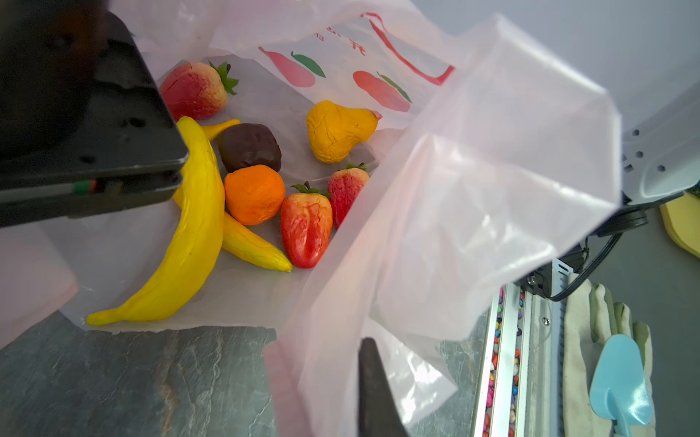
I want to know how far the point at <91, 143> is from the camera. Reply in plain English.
I'd say 3.1 inches.
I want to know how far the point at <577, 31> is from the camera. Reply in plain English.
I'd say 16.4 inches.
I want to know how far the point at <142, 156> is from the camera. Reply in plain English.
I'd say 3.5 inches.
